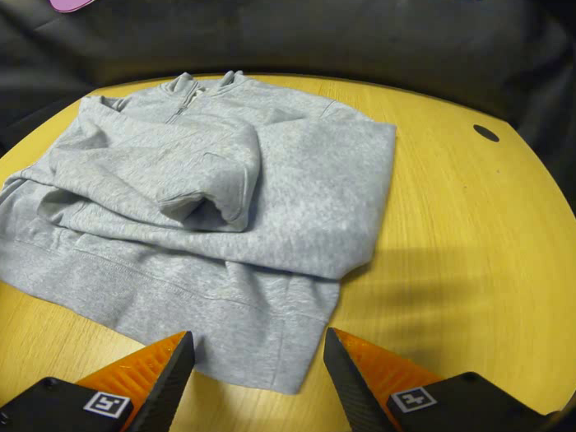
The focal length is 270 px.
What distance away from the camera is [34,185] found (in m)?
0.238

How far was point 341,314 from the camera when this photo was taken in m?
0.160

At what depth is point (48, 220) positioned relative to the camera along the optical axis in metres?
0.189

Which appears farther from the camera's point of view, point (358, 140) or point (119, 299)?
point (358, 140)

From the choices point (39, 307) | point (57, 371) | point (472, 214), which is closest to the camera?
point (57, 371)

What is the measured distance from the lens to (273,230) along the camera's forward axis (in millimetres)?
180

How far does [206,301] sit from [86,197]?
7.13 inches

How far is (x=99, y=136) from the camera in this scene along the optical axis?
0.262 meters

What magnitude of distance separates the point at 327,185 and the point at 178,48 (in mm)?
547

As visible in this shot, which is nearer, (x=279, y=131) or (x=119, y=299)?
(x=119, y=299)

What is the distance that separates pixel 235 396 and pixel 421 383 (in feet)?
0.340

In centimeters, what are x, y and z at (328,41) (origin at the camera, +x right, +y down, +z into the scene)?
(9.5, -39.7, 42.1)

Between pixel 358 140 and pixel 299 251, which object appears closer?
pixel 299 251

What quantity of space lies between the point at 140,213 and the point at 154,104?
1.081 feet

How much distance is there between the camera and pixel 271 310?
0.159m

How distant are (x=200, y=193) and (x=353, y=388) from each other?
0.463 ft

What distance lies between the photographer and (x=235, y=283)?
16.4 cm

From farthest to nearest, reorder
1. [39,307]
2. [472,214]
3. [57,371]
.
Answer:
[472,214] → [39,307] → [57,371]

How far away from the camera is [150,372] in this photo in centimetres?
8.6

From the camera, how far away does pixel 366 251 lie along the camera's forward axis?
0.576 ft

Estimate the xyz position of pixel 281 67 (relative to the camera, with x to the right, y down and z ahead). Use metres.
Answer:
(-0.003, -0.362, 0.486)

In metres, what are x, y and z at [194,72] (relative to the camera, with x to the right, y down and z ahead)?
(-0.207, -0.389, 0.514)

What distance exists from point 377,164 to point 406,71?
39.0 cm
